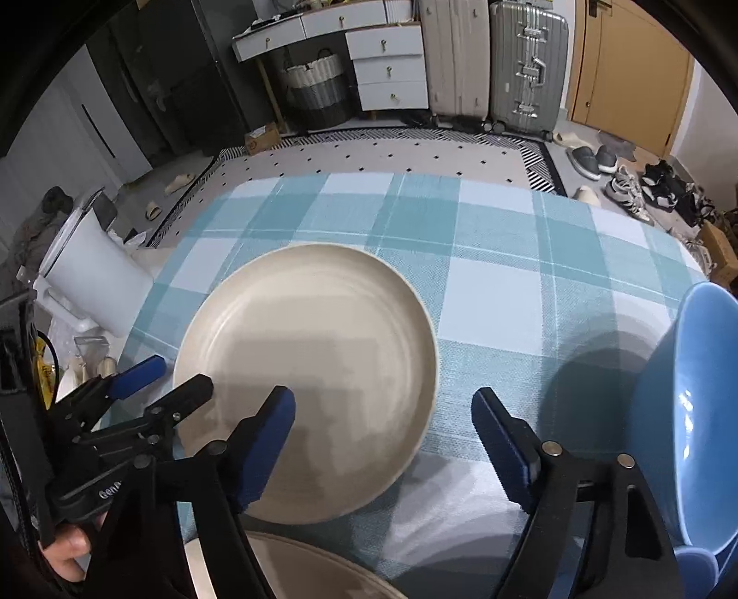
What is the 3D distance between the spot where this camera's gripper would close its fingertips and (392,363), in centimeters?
7.0

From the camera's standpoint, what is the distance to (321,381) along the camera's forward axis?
7.97 inches

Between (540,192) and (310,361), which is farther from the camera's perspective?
(540,192)

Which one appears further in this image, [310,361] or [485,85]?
[485,85]

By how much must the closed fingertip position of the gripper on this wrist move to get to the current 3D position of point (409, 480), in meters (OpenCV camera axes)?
(0.017, 0.069, 0.032)

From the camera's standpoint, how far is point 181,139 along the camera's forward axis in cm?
155.9

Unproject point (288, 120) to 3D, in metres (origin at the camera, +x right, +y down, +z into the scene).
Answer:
(-0.640, -1.351, 1.507)

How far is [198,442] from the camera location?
167mm

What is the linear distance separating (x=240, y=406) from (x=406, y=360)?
13.6 centimetres

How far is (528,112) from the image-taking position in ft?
3.418

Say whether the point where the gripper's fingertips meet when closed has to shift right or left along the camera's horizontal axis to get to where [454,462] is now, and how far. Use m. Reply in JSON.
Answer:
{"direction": "right", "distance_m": 0.046}

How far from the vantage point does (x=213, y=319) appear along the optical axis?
219 mm

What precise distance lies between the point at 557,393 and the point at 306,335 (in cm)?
19.8

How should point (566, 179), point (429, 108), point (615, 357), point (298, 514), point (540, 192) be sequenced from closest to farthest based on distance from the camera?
1. point (298, 514)
2. point (615, 357)
3. point (540, 192)
4. point (566, 179)
5. point (429, 108)

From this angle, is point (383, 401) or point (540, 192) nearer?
point (383, 401)

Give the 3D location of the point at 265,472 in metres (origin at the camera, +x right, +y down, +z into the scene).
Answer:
(-0.040, 0.053, 0.080)

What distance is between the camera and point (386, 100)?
4.046 ft

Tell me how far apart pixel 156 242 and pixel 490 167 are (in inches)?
70.76

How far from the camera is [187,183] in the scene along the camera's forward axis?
56.66 inches

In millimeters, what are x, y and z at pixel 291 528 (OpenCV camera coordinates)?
(-65, 152, 154)

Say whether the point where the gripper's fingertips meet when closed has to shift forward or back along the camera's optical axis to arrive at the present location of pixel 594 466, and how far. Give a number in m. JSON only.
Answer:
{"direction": "back", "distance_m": 0.074}

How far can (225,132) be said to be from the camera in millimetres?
1433

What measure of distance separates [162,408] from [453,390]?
191mm

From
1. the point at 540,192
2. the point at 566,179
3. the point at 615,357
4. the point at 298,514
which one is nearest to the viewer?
the point at 298,514

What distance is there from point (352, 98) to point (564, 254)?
70.10 inches

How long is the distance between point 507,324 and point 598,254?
13.8 cm

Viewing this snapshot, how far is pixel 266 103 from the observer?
1.373 metres
